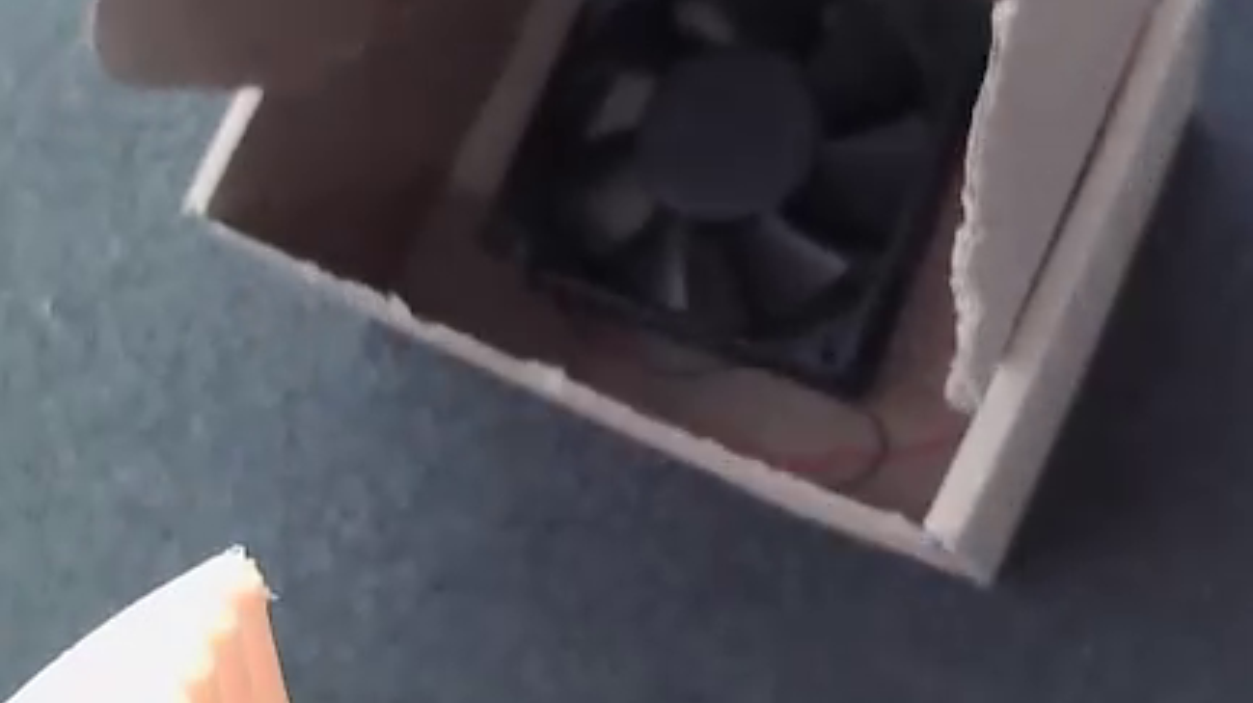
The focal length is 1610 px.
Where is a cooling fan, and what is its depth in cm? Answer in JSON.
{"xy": [733, 163], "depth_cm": 36.9}
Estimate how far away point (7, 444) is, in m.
0.408
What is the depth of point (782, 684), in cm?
35.4
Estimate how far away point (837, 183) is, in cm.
36.7
